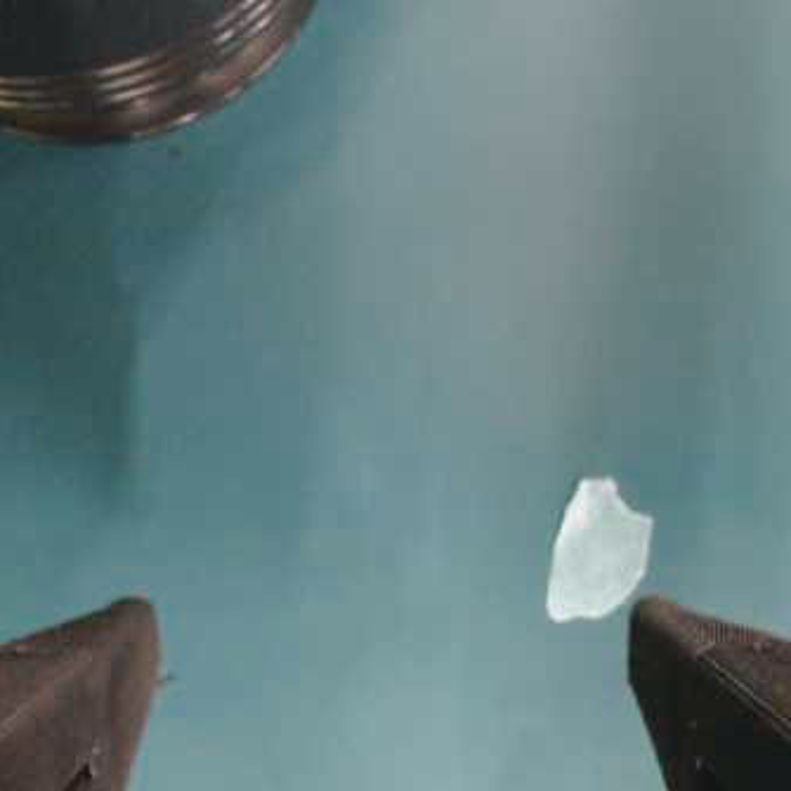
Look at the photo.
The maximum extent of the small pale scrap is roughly 0.7 inches.
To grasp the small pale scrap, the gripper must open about 0.5 inches.
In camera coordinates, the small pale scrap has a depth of 7.4 inches.
